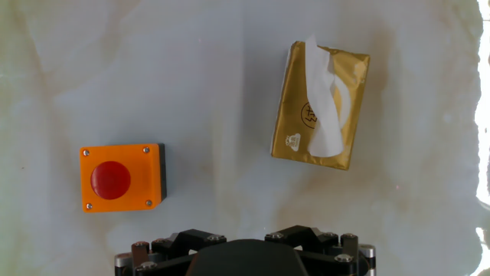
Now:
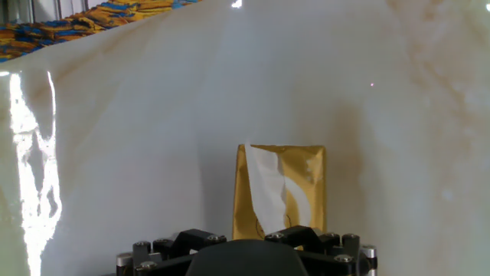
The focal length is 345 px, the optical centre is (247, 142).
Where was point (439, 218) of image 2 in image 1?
[436, 134]
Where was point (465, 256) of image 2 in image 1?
[448, 166]
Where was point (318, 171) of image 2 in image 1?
[361, 75]
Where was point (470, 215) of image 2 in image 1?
[459, 135]
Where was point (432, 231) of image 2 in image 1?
[428, 143]
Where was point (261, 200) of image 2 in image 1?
[316, 89]
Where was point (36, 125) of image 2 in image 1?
out of view
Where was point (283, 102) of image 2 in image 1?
[330, 13]
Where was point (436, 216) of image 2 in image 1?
[434, 132]
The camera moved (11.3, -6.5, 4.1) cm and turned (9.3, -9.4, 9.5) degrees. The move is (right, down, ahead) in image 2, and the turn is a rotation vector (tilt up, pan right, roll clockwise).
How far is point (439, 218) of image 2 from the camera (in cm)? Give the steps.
Match in image 1: (436, 134)
Lens distortion: small
With the camera's turn undone = (436, 134) rotated by (-9.3, 9.4, -9.5) degrees = (518, 152)
Disparity in x = 518 - 439 = 79 px
Pixels from centre = 518 - 247 = 271 px
Depth = (focal length * move right - pixels from centre * move ahead) / disparity = (345 * 11.3 - 271 * 4.1) / 79 = (3898.5 - 1111.1) / 79 = 2787.4 / 79 = 35.3 cm
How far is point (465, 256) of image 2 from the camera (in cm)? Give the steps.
Match in image 1: (448, 166)
Lens distortion: small
With the camera's turn undone = (448, 166) rotated by (-9.3, 9.4, -9.5) degrees = (544, 186)
Disparity in x = 544 - 465 = 79 px
Pixels from centre = 544 - 247 = 297 px
Depth = (focal length * move right - pixels from centre * move ahead) / disparity = (345 * 11.3 - 297 * 4.1) / 79 = (3898.5 - 1217.7) / 79 = 2680.8 / 79 = 33.9 cm
